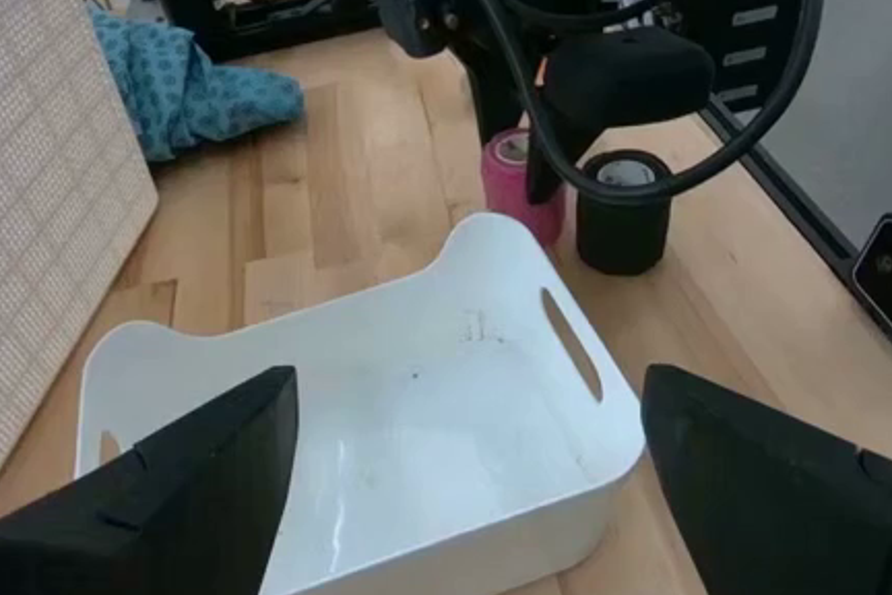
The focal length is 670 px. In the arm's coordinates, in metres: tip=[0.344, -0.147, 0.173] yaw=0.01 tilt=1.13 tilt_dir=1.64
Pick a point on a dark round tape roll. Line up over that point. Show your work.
Dark round tape roll: pixel (620, 215)
Going straight down, the gripper lands: below the image
Offset right in the image ~ 0.078 m
Offset up in the image ~ 0.198 m
Image right, in the arm's axes = (cos(yaw), sin(yaw)) = (cos(0.01), sin(0.01)) = (1.000, 0.010)
Image up, in the arm's axes = (-sin(yaw), cos(yaw)) = (-0.010, 1.000)
Move = offset right * image right + offset up * image up = 0.078 * (1.000, 0.010) + 0.198 * (-0.010, 1.000) = (0.076, 0.199) m
New position = tip + move = (0.344, -0.147) + (0.076, 0.199) = (0.420, 0.052) m
Distance to move = sqrt(0.076**2 + 0.199**2) = 0.213 m
Lined up already (within 0.02 m)? 0.213 >= 0.02, so no
